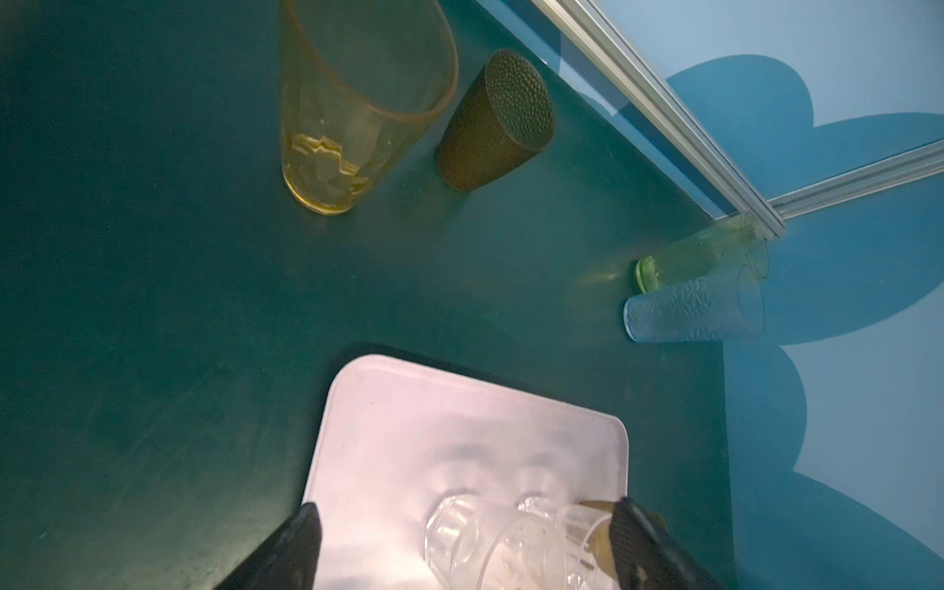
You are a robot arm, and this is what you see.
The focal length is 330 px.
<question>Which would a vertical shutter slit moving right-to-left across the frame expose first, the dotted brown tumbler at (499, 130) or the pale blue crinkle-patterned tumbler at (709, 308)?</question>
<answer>The pale blue crinkle-patterned tumbler</answer>
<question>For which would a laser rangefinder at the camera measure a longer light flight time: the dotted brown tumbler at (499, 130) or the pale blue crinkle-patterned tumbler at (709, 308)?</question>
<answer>The pale blue crinkle-patterned tumbler</answer>
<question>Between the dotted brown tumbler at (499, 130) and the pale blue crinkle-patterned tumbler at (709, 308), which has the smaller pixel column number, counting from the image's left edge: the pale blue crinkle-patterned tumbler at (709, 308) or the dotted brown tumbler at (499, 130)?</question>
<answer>The dotted brown tumbler</answer>
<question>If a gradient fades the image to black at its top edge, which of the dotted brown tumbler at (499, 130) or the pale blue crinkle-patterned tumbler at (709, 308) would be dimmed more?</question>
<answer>The dotted brown tumbler</answer>
